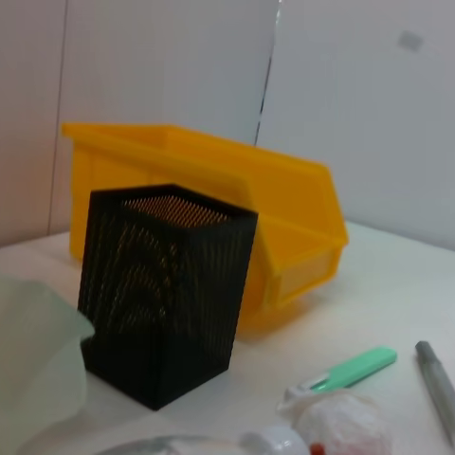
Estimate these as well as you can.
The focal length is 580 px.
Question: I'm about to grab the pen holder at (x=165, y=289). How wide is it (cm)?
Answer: 10 centimetres

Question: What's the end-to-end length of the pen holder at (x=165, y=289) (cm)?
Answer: 14 centimetres

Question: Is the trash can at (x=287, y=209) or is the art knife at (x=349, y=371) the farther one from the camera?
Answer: the trash can

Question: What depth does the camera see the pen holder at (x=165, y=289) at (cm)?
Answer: 30 centimetres

